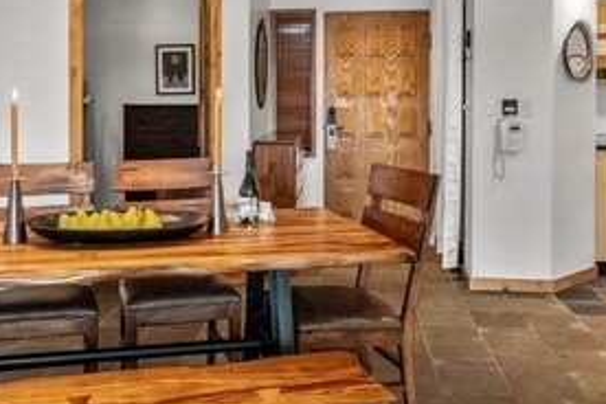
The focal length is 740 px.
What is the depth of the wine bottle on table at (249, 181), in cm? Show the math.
Endpoints: (248, 149), (248, 221)
Actual size ≈ 26.1 cm
Size in pixels = 221 - 149 = 72 px
Depth = focal length · actual size / size in pixels = 740 · 26.1 / 72 = 268.2 cm
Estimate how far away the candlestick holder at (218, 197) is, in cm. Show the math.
Endpoints: (216, 166), (216, 235)
Actual size ≈ 23.1 cm
Size in pixels = 235 - 166 = 69 px
Depth = focal length · actual size / size in pixels = 740 · 23.1 / 69 = 247.7 cm
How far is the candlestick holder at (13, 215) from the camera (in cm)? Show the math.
Endpoints: (14, 177), (14, 245)
Actual size ≈ 21.8 cm
Size in pixels = 245 - 177 = 68 px
Depth = focal length · actual size / size in pixels = 740 · 21.8 / 68 = 237.2 cm
